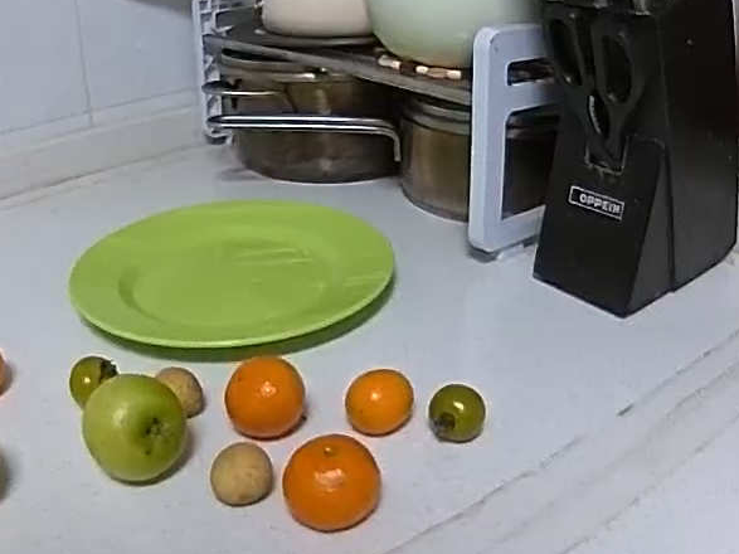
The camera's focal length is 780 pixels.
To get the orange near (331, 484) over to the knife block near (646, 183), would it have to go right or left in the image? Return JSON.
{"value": "right"}
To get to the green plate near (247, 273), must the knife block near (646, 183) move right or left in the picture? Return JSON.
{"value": "left"}
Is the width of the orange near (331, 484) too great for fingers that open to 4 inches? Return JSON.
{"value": false}
